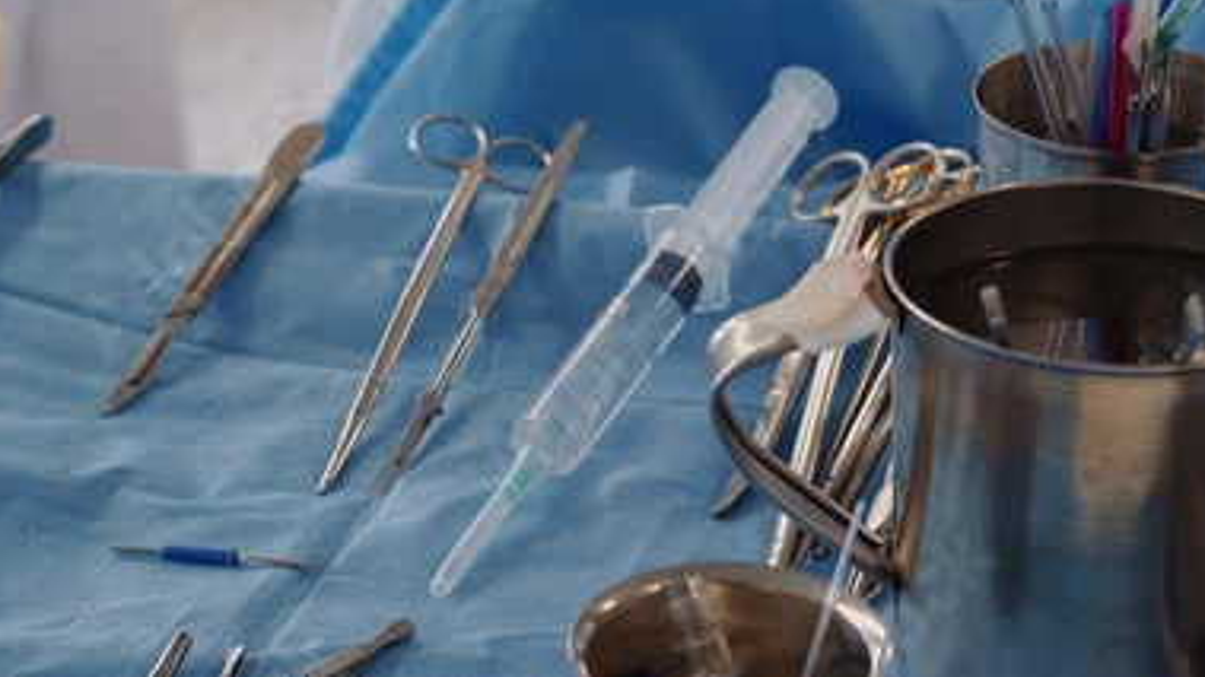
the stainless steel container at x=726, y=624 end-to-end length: 83 millimeters
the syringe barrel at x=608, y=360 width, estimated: 22 millimeters
